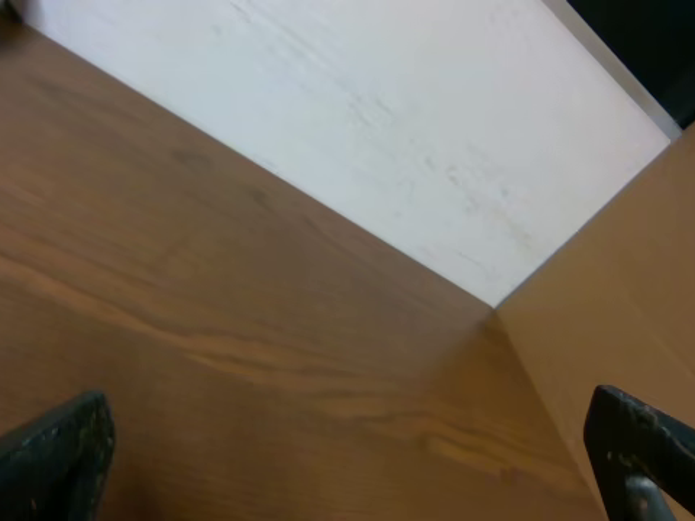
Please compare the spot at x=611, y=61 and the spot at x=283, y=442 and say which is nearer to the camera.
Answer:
The spot at x=283, y=442
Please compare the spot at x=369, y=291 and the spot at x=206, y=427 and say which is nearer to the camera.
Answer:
The spot at x=206, y=427
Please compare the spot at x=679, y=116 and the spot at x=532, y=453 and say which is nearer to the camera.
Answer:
The spot at x=532, y=453
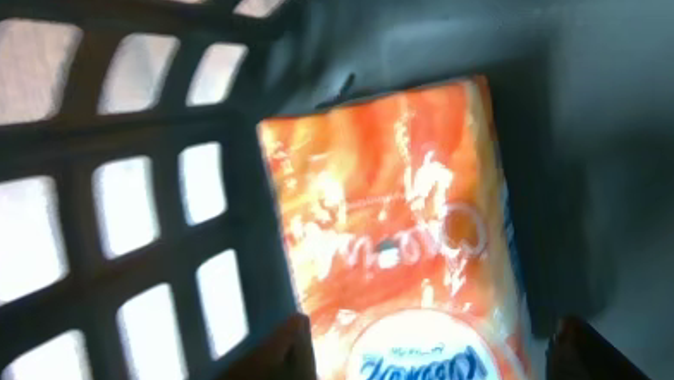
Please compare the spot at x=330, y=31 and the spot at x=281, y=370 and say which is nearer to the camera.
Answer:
The spot at x=281, y=370
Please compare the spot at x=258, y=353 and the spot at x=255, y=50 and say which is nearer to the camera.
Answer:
The spot at x=258, y=353
